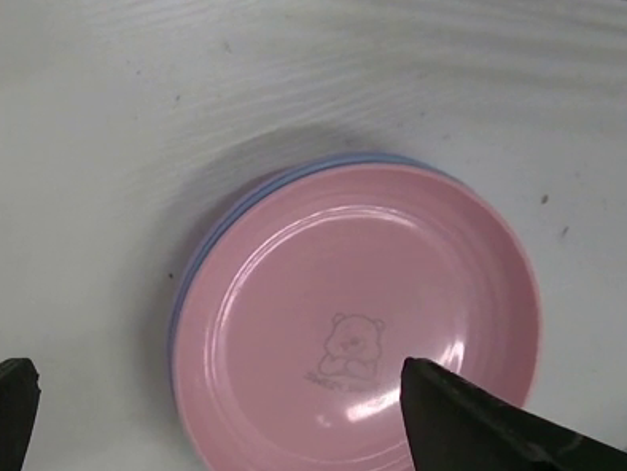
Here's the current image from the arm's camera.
1. Estimate the left/right move needed to align the gripper with the pink plate at pixel (369, 264). Reply in plain English.
It comes to 7.6 centimetres to the right.
2. would 6 centimetres of forward travel leave the gripper short of the pink plate at pixel (369, 264)
True or false?
true
